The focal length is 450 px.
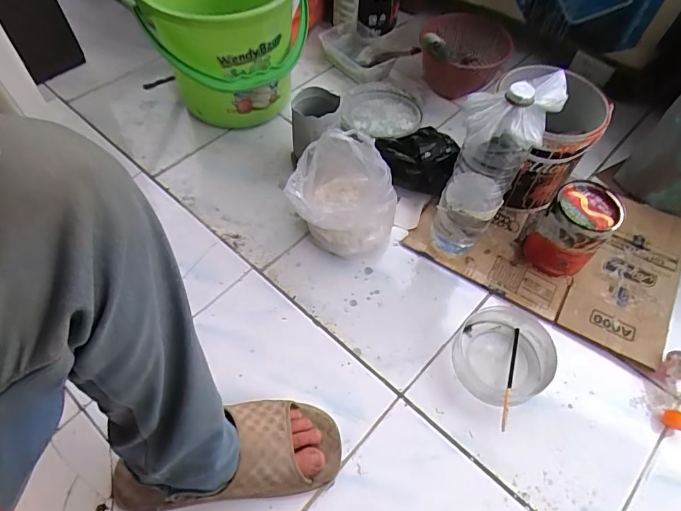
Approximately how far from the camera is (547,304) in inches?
29.56

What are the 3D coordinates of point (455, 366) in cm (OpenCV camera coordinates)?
(17.4, 16.8, 68.3)

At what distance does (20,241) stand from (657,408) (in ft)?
2.64

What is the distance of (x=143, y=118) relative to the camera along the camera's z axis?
1.03 m

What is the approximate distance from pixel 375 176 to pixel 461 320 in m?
0.27

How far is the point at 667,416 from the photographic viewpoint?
2.142 feet

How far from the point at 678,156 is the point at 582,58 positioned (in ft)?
1.49

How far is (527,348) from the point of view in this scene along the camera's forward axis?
2.295 feet

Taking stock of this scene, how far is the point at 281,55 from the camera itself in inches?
39.38

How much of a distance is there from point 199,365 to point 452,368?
0.41 meters

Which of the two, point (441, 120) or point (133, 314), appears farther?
point (441, 120)

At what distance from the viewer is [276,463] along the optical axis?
52.1cm

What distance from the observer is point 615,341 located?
0.71 metres

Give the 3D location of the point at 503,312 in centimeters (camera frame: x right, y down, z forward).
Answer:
(26.6, 9.2, 73.5)

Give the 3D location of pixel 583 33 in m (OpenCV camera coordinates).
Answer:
(0.603, -0.550, 1.119)

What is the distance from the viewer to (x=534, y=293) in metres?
0.76

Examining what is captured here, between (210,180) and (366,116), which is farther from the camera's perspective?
(366,116)

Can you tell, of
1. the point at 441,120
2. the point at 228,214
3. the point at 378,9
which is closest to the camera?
the point at 228,214

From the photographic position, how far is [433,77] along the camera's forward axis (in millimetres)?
1087

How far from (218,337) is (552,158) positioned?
1.995ft

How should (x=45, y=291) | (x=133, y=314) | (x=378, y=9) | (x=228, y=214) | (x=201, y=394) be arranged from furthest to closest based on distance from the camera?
1. (x=378, y=9)
2. (x=228, y=214)
3. (x=201, y=394)
4. (x=133, y=314)
5. (x=45, y=291)

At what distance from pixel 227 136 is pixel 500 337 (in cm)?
67.0

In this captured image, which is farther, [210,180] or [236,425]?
[210,180]
